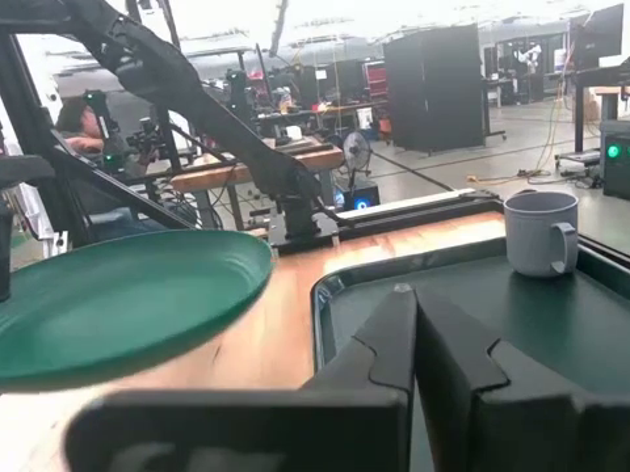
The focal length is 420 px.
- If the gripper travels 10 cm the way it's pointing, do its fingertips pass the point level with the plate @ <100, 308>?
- no
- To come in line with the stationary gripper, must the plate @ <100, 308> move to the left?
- no
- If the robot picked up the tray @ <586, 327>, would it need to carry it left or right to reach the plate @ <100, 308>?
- left
